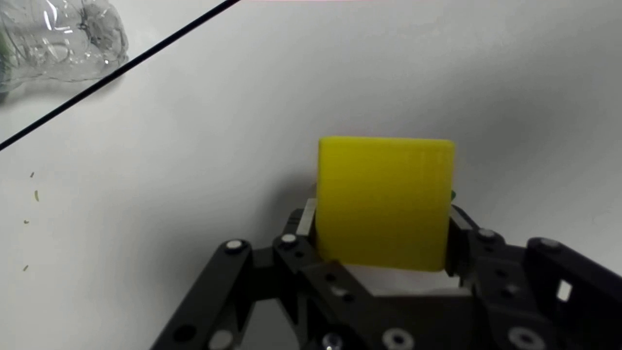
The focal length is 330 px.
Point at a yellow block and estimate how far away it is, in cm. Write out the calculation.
Position in the image: (383, 175)
Edges: (317, 199), (449, 206)
Apparent size = √((449 - 317)² + (206 - 199)²) = 132 px
Physical size ≈ 5.3 cm
Depth = focal length · physical size / apparent size = 330 · 5.3 / 132 = 13.2 cm
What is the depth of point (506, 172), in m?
0.26
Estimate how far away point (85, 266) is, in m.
0.31
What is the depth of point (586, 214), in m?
0.26
